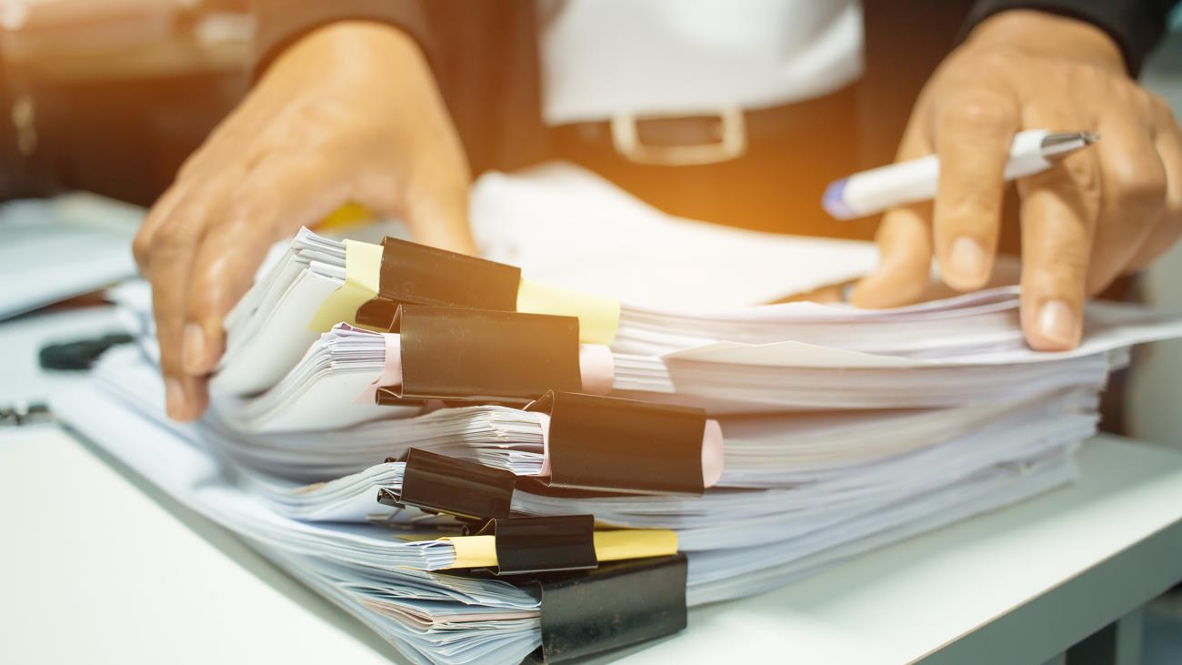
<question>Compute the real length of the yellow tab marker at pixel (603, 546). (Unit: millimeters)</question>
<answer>About 65 mm.</answer>
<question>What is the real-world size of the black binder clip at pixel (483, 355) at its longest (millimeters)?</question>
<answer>About 46 mm.</answer>
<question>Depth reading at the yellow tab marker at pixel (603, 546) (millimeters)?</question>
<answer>About 309 mm.</answer>
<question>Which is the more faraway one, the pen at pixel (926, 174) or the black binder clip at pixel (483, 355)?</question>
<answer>The pen.</answer>
